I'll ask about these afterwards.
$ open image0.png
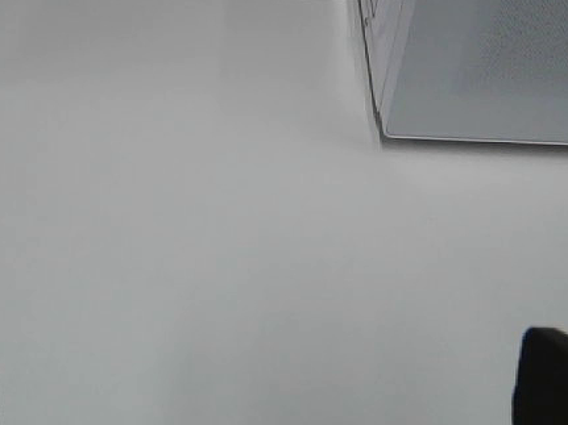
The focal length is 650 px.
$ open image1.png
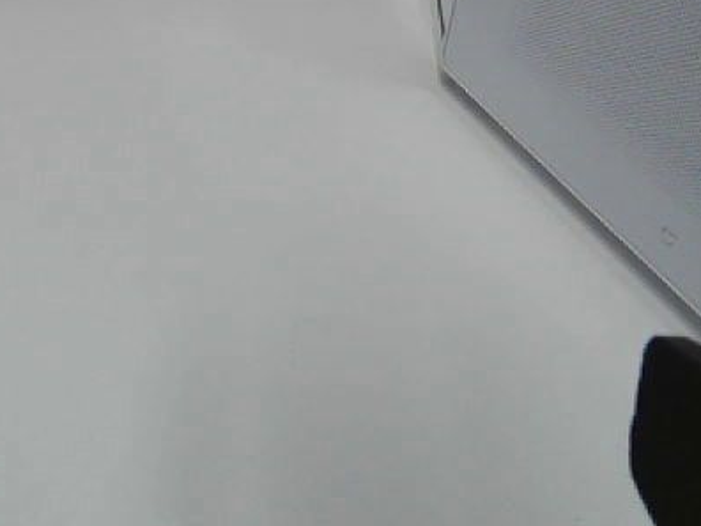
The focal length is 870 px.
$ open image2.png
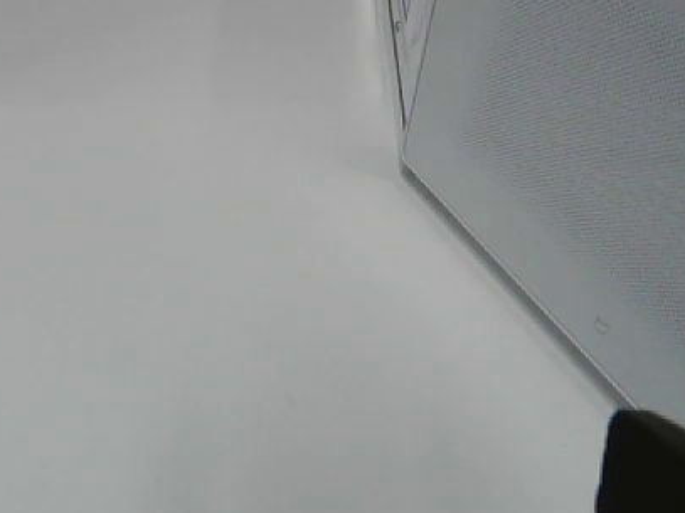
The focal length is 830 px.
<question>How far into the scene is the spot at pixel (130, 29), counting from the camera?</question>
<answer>63.2 centimetres.</answer>
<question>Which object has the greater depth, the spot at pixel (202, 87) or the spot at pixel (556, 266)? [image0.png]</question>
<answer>The spot at pixel (202, 87).</answer>
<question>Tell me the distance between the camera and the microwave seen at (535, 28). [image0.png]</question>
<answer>45.6 centimetres.</answer>
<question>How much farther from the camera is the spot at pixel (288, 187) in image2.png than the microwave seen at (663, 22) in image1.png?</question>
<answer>14.4 centimetres.</answer>
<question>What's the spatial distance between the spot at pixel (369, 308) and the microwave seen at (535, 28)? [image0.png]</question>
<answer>22.3 centimetres.</answer>
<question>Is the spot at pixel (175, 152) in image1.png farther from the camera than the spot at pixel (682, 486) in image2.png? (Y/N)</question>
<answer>Y.</answer>
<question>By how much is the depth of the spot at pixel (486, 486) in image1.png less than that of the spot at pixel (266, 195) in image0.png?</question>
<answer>11.4 centimetres.</answer>
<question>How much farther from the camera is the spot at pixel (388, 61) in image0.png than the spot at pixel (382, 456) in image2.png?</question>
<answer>8.9 centimetres.</answer>
